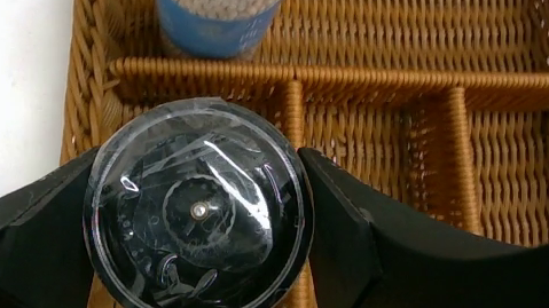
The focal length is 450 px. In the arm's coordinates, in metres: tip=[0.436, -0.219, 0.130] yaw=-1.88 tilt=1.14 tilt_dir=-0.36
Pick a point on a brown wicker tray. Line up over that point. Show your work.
Brown wicker tray: at (425, 56)
Going straight down, the gripper lands at: (203, 158)
Gap right in the picture ≈ 0.147 m
Gap up in the picture ≈ 0.081 m
Picture right, in the arm's axes = (cos(yaw), sin(yaw)) = (cos(-1.88), sin(-1.88)) = (-0.304, -0.953)
Picture up, in the arm's axes = (-sin(yaw), cos(yaw)) = (0.953, -0.304)
Move = gap right × picture right + gap up × picture up = 0.147 × (-0.304, -0.953) + 0.081 × (0.953, -0.304) = (0.033, -0.165) m
Target = tip + move = (0.436, -0.219) + (0.033, -0.165) = (0.469, -0.384) m
Distance to move = √(0.033² + (-0.165)²) = 0.168 m
Lined up before the move (within 0.02 m)? 0.168 ≥ 0.02, so no
